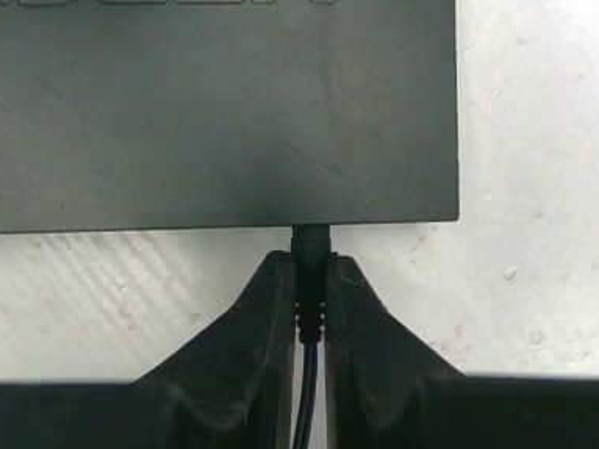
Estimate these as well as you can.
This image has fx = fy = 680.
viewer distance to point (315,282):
138 mm
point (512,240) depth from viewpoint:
164 mm
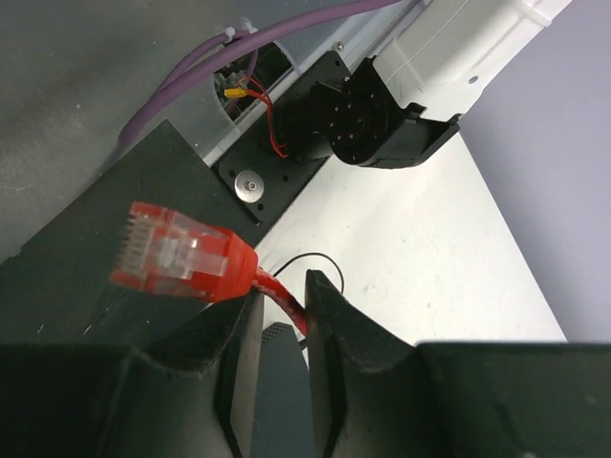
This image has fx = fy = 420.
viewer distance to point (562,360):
34 mm
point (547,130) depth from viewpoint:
575 mm
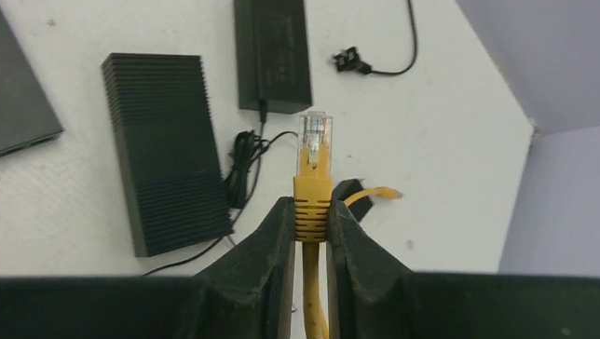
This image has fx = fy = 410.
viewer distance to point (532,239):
612 mm
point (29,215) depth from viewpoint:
257 mm
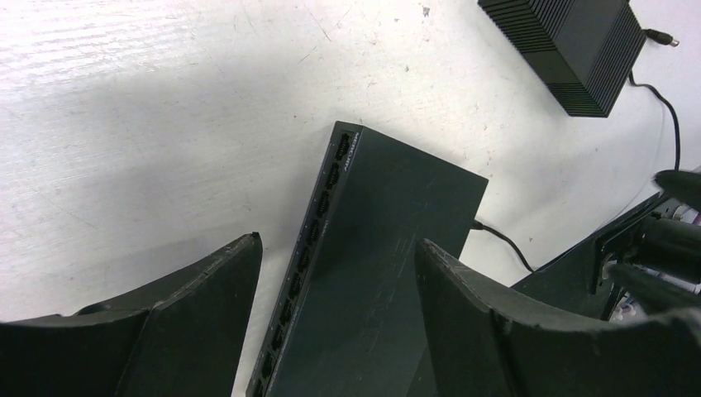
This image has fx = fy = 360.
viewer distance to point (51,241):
133 mm
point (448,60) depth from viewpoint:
206 mm
